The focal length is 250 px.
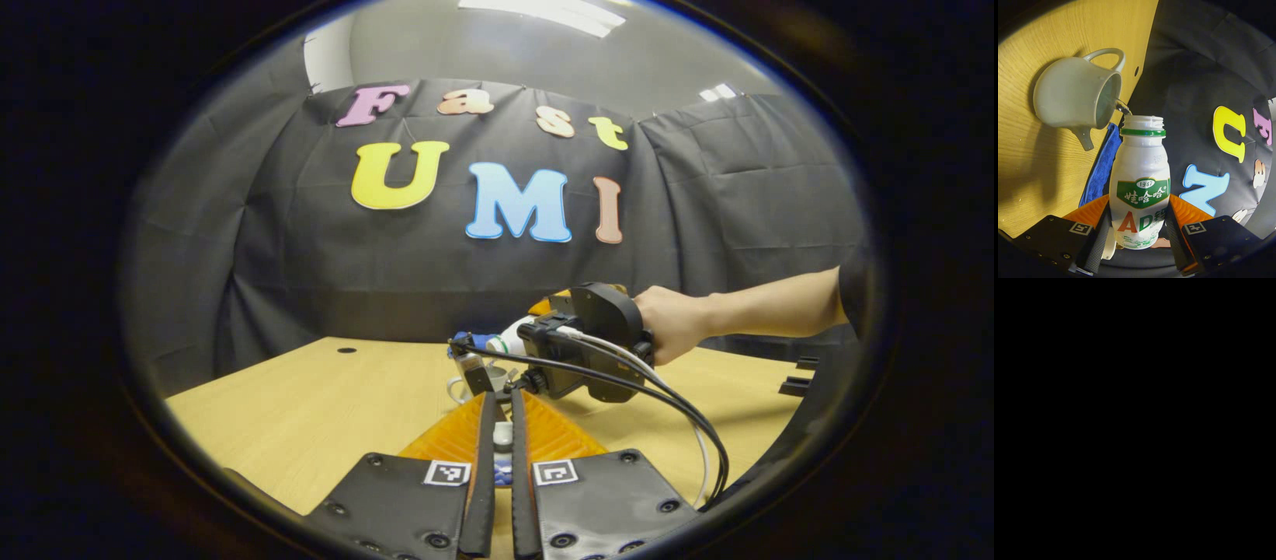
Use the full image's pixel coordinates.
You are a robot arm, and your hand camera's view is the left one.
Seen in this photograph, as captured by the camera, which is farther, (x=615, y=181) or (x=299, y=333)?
(x=615, y=181)

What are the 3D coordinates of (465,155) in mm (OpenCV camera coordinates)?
(-126, -572, 822)

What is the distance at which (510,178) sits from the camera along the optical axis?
2.753 ft

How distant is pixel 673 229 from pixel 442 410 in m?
1.188

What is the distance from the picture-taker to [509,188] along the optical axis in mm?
836

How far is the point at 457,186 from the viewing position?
0.808m

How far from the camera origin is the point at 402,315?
0.779 metres

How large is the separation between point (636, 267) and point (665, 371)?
617mm

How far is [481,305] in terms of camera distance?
0.818 m

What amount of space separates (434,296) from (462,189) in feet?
1.429

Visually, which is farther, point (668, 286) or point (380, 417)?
point (668, 286)

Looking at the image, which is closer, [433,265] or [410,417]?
[410,417]

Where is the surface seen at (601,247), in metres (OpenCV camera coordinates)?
(0.402, -0.175, 0.906)

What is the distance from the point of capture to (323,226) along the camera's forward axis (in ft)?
2.336

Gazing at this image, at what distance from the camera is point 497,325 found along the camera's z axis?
832mm

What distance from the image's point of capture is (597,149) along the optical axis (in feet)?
3.066

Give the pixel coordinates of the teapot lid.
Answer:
(502, 438)

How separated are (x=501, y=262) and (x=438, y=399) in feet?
1.816
